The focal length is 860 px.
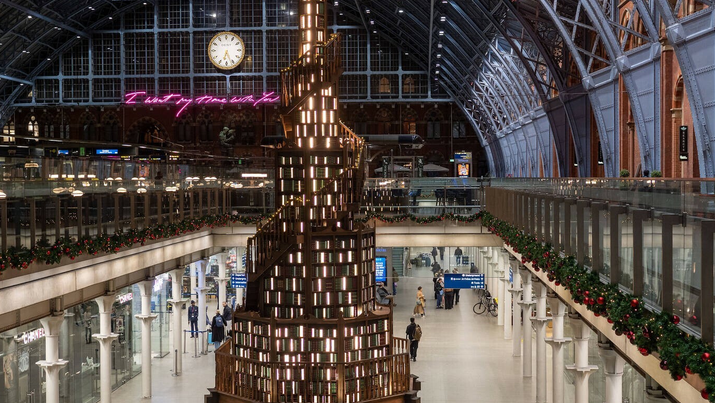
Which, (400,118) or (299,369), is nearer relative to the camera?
(299,369)

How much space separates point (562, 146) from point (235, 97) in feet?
104

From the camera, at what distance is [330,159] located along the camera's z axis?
19.6 metres

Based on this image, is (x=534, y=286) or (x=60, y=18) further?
(x=60, y=18)

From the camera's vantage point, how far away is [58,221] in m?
17.1

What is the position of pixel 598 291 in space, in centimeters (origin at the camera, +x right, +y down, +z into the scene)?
(317, 118, 1148)

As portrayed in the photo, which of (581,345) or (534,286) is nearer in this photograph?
(581,345)

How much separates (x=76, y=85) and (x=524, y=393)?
168 feet

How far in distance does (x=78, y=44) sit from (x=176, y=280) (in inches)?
1715

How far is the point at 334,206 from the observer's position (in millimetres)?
19372

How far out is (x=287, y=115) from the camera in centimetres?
1984

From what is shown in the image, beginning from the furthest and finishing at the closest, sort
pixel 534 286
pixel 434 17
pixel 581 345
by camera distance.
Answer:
pixel 434 17 → pixel 534 286 → pixel 581 345

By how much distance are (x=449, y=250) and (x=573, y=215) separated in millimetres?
44375

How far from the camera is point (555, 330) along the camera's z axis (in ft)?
65.3

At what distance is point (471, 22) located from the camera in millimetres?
43392

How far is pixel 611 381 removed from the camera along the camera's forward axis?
47.9 feet

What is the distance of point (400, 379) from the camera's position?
18.2m

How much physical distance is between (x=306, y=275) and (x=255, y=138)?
4975cm

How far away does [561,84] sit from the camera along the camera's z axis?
119 feet

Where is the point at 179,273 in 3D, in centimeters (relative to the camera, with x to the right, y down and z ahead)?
(-589, 238, 2834)

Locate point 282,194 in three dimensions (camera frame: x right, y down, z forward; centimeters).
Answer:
(-169, -17, 1950)

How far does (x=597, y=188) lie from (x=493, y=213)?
58.3 ft

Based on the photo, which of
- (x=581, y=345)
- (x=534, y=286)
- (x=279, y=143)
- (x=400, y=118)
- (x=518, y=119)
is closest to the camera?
(x=581, y=345)
